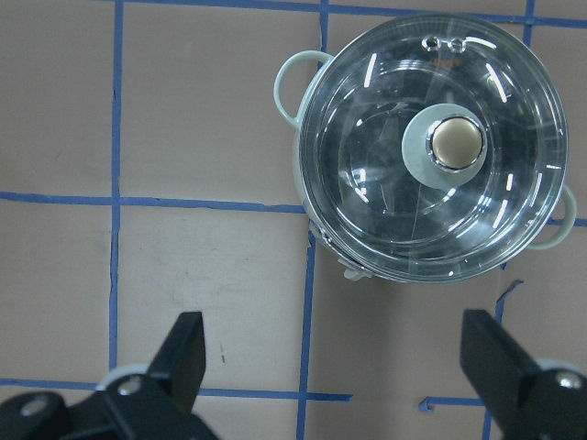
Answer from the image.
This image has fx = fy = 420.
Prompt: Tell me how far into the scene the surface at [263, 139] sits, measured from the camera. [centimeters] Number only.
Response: 50.9

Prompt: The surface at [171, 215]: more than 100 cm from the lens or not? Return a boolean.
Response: False

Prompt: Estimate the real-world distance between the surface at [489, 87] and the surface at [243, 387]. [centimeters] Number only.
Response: 42.1

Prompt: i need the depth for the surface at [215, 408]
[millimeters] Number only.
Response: 514

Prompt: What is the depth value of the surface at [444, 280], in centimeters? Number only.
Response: 38.3

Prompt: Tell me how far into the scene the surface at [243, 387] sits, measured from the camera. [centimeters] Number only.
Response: 51.4

